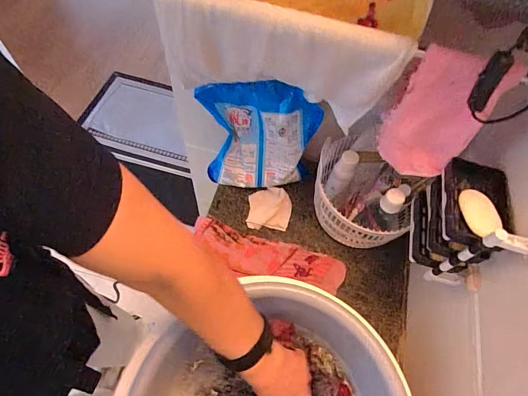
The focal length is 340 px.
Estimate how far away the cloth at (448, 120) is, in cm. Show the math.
Edge pixels: (486, 59), (395, 171)
Physical span ≈ 19.3 cm
Span in the image = √((486 − 395)² + (171 − 59)²) = 144 px
Distance from the camera = focal length × physical span ÷ span in the image = 340 × 19.3 ÷ 144 = 45.6 cm
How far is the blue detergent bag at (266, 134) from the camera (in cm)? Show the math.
Edge pixels: (206, 110), (324, 110)
Physical span ≈ 23.3 cm
Span in the image = 324 − 206 = 118 px
Distance from the camera = focal length × physical span ÷ span in the image = 340 × 23.3 ÷ 118 = 67.1 cm
